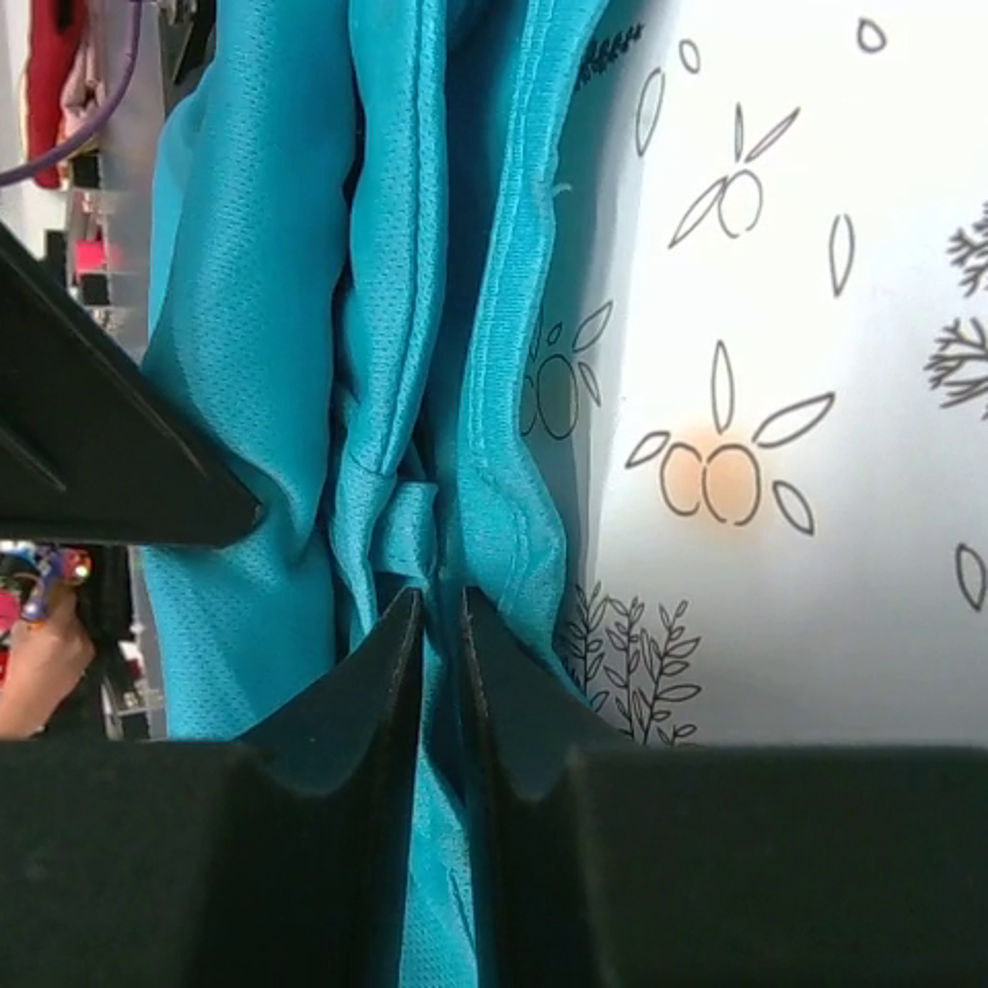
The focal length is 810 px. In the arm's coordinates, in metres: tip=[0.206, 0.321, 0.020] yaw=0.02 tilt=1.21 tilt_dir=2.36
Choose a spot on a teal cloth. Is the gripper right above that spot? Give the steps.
Teal cloth: pixel (361, 410)
Going straight down, the gripper lands at: (439, 607)
Offset right in the picture ≈ -0.013 m
Offset up in the picture ≈ 0.036 m
Picture right, in the arm's axes = (cos(yaw), sin(yaw)) = (cos(0.02), sin(0.02)) = (1.000, 0.020)
Picture up, in the arm's axes = (-sin(yaw), cos(yaw)) = (-0.020, 1.000)
Move = offset right × picture right + offset up × picture up = -0.013 × (1.000, 0.020) + 0.036 × (-0.020, 1.000) = (-0.014, 0.036) m
Target = tip + move = (0.206, 0.321) + (-0.014, 0.036) = (0.192, 0.357) m
Distance to move = √((-0.014)² + 0.036²) = 0.039 m
Lined up (within 0.02 m)? 0.039 ≥ 0.02, so no
